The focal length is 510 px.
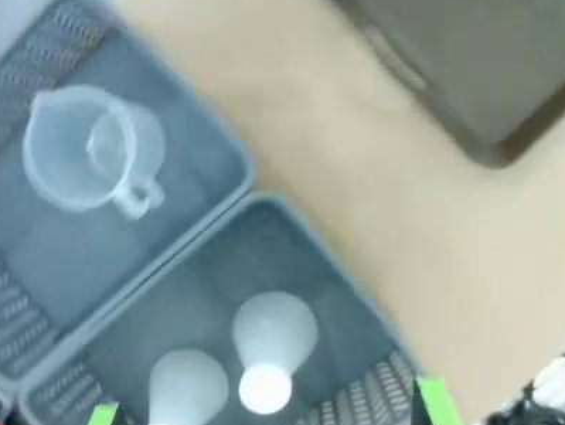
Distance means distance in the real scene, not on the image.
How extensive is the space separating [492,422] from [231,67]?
56.9cm

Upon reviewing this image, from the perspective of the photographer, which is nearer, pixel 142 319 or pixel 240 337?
pixel 240 337

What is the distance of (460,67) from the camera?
47.1 centimetres

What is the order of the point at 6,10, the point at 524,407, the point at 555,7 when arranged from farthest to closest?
the point at 6,10, the point at 524,407, the point at 555,7

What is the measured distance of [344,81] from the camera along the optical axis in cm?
48.2

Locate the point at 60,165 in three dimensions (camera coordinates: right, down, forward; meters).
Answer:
(-0.193, -0.045, 0.421)

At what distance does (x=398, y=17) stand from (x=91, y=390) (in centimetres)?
48.9

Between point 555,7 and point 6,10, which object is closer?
point 555,7

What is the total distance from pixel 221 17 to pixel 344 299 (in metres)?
0.301

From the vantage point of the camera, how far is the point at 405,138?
0.486 m

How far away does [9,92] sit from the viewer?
16.26 inches

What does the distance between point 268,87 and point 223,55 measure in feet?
0.176

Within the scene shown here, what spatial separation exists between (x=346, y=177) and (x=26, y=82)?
315mm

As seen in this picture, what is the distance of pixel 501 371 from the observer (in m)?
0.511

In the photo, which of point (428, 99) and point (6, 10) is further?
point (6, 10)

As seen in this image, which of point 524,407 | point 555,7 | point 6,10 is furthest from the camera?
point 6,10

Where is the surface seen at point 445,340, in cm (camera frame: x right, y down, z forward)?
(17.2, 13.0, 50.9)

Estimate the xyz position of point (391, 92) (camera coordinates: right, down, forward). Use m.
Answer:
(0.106, -0.115, 0.481)

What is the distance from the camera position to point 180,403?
0.429m

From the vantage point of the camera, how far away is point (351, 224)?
19.64 inches

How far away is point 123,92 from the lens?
1.590ft

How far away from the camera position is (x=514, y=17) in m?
0.460

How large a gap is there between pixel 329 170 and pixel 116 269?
0.235m
